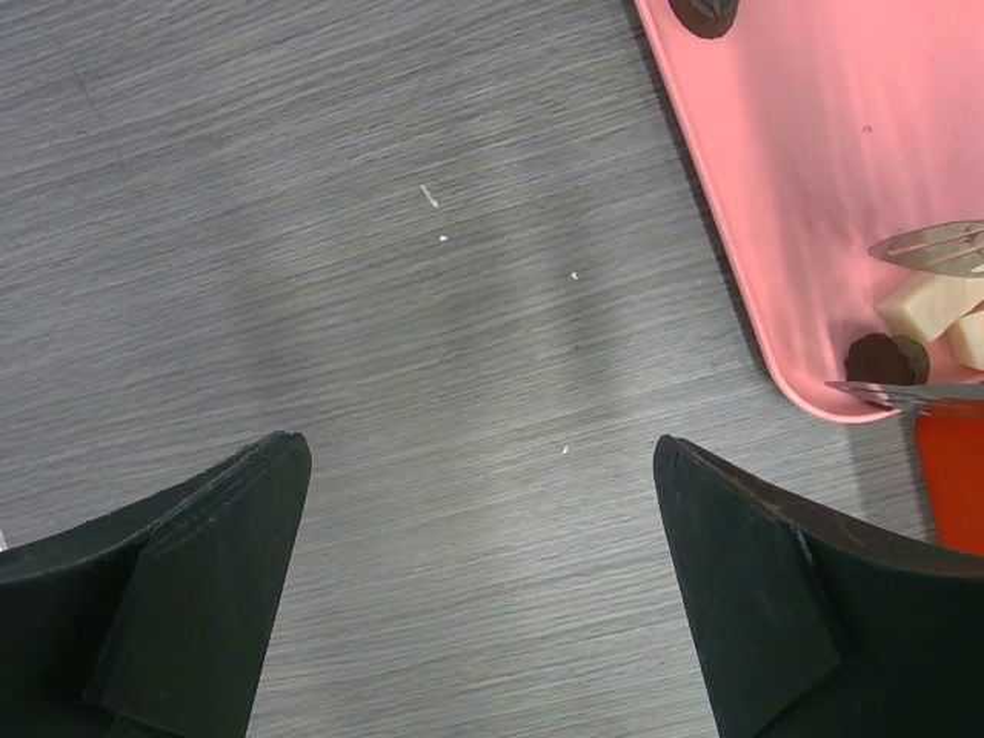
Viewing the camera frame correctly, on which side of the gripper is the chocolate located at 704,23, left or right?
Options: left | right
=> right
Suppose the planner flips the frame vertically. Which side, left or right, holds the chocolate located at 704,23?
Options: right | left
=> right
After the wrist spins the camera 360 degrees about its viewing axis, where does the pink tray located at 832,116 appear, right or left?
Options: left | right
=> right
